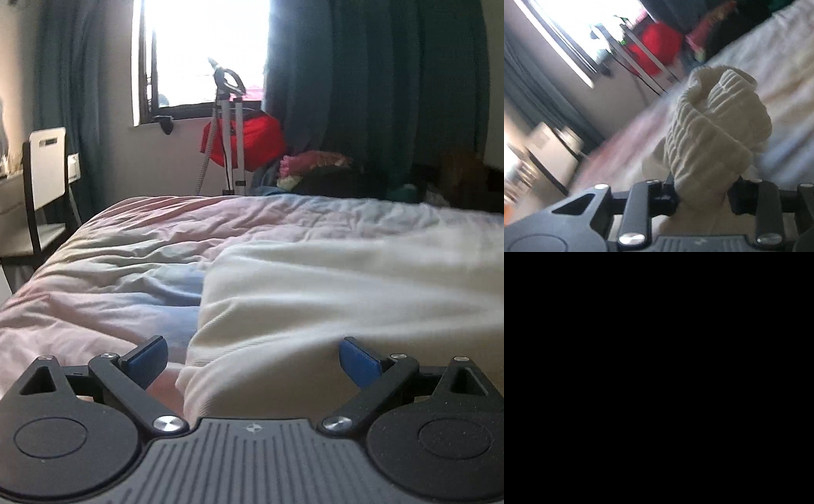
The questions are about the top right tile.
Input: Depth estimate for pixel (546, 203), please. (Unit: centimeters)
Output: 148.0 centimeters from the camera.
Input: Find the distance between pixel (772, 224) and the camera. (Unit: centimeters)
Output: Looks like 6.1 centimeters.
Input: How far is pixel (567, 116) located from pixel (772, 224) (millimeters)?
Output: My estimate is 2617 millimeters.
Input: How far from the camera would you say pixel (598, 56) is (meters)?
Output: I'd say 2.086 meters.
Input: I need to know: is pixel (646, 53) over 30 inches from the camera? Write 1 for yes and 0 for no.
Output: 1
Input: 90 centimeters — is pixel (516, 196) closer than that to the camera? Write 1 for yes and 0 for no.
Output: 0
